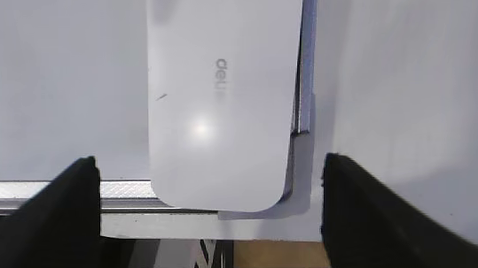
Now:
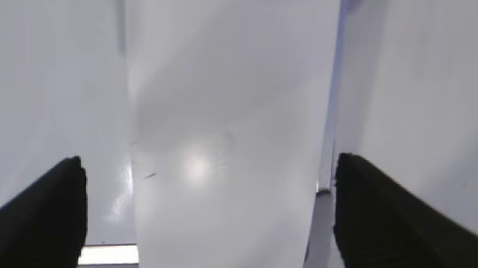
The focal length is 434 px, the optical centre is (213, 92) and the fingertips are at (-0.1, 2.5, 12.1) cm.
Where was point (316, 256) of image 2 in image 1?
[298, 195]
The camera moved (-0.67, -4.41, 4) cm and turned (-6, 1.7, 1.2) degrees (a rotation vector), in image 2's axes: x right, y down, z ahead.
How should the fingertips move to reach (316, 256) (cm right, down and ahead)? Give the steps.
Same point in image 1: (298, 195)
Lens distortion: small
Corrected for the turn = (298, 195) rotated by (6, -1.7, -1.2) degrees = (285, 146)
Parallax in y = 146 − 256 = -110 px
Pixels from centre = 146 − 92 = 54 px
Depth = (focal length × move down − pixels from centre × move ahead) ÷ parallax = (434 × (-4.41) − 54 × 4) ÷ (-110) = (-1913.94 − 216) ÷ (-110) = -2129.94 ÷ (-110) = 19.4 cm
Right of the camera = (x − centre x) × depth ÷ focal length = (316 − 213) × 19.4 ÷ 434 = 4.6 cm
Down from the camera = (y − centre y) × depth ÷ focal length = (256 − 92) × 19.4 ÷ 434 = 7.3 cm
From the fingertips = (right, down, depth) − fingertips = (4.6, 7.3, 19.4) − (-0.1, 2.5, 12.1) = (4.7, 4.8, 7.3) cm
Is that point where the fingertips would close? no
